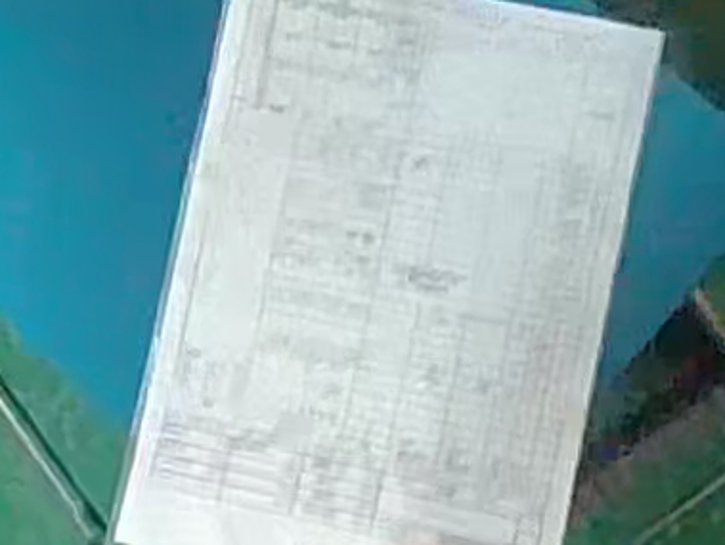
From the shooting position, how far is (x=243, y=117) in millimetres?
624

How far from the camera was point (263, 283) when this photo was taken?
2.055ft

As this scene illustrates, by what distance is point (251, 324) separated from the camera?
2.057ft

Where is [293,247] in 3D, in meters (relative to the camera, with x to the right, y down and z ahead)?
(-0.034, -0.012, 0.626)

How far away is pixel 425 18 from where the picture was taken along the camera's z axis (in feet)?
2.00

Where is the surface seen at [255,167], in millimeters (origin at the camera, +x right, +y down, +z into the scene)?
(-53, -52, 625)

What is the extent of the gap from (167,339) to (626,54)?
10.32 inches

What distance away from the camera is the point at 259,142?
624 millimetres

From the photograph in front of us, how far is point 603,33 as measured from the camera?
59.5cm

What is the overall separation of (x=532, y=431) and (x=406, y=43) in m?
0.20

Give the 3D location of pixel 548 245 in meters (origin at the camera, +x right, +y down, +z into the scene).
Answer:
(0.090, -0.013, 0.607)

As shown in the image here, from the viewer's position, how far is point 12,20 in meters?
0.68

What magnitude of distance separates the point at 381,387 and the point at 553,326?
8.9 centimetres

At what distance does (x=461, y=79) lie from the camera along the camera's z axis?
0.61 metres

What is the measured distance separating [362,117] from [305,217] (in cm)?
5.7

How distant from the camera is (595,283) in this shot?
0.60m

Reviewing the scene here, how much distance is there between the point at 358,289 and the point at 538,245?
0.09 m

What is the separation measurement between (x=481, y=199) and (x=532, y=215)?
26mm
